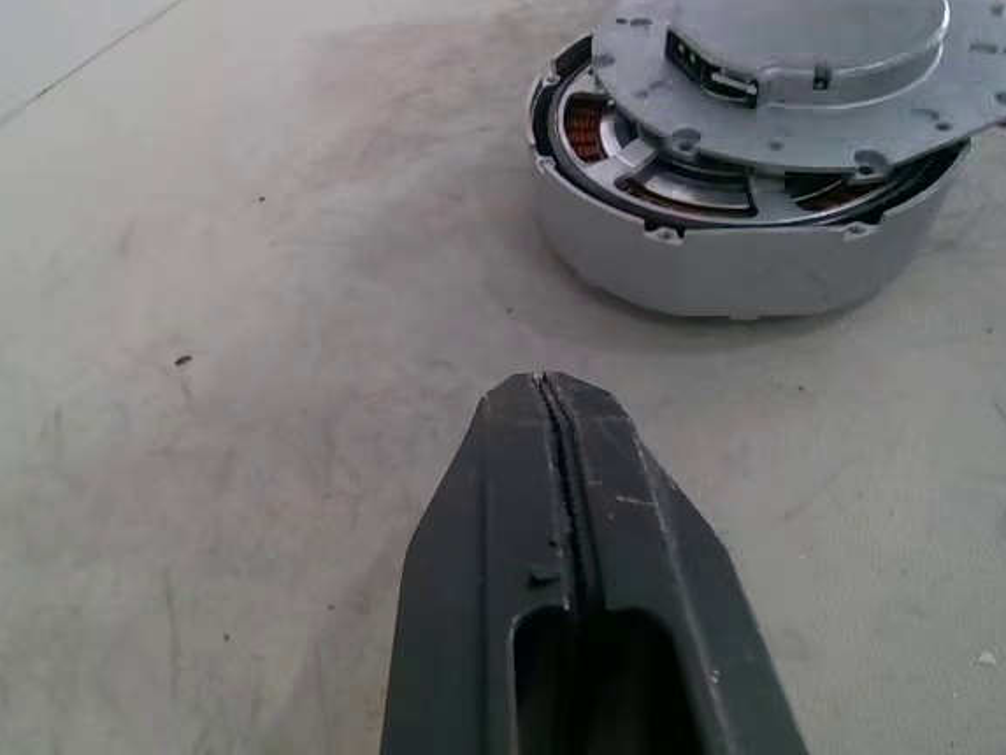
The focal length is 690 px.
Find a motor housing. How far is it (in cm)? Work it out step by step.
Position in the image: (740, 253)
Opposite edges: (527, 133), (980, 133)
Size in the image = 980 - 527 = 453 px
Real size ≈ 8.1 cm
Distance from the camera = focal length · real size / size in the image = 690 · 8.1 / 453 = 12.3 cm
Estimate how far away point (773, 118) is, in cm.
12.2
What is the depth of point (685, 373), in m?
0.132
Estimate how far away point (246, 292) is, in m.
0.165
